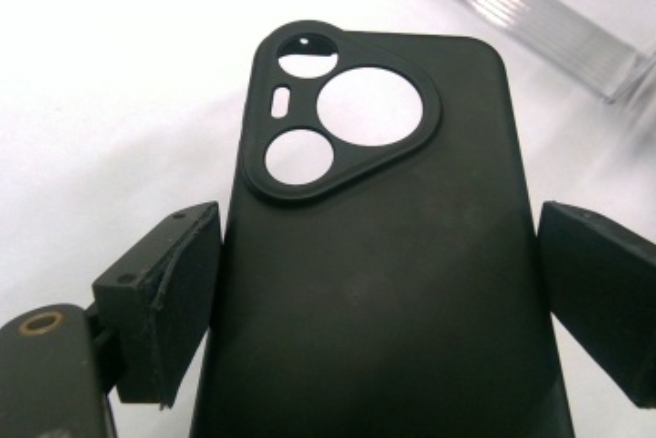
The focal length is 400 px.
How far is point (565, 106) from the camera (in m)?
0.276
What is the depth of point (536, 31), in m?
0.314
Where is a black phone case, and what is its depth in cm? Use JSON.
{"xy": [383, 338], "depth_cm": 8.2}
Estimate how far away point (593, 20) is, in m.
0.342
